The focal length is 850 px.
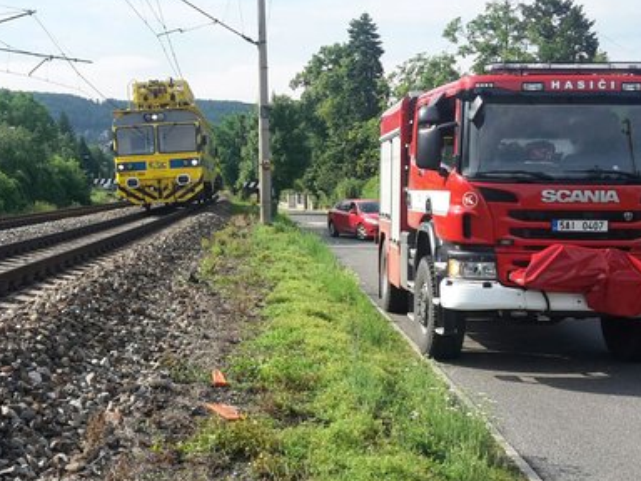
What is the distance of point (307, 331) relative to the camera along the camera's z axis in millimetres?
9306

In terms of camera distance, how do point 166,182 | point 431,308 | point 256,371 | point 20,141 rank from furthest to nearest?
point 20,141 → point 166,182 → point 431,308 → point 256,371

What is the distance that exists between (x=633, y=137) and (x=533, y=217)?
1276 millimetres

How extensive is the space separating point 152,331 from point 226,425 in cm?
413

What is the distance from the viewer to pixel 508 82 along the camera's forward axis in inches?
330

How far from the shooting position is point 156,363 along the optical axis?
26.1 feet

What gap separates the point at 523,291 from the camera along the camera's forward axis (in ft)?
26.8

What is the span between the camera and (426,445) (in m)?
5.70

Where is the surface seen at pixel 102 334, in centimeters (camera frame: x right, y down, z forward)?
(-233, 101, 903)

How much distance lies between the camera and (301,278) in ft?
46.8

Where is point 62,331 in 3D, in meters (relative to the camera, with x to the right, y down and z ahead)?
(-2.61, 0.92, 8.51)

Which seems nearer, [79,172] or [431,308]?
[431,308]

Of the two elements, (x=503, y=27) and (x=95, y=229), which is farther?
(x=503, y=27)

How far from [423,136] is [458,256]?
124 cm

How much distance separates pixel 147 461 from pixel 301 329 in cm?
435

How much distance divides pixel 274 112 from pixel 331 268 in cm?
5824

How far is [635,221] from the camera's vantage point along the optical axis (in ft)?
26.8

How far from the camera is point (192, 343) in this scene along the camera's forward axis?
29.2ft

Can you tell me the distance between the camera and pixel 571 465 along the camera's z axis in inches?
231

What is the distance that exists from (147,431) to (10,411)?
102 cm

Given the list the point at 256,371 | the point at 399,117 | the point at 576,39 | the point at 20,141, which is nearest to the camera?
the point at 256,371

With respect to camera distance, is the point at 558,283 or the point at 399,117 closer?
the point at 558,283

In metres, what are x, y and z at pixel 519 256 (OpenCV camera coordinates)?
(1.86, 0.15, 8.17)
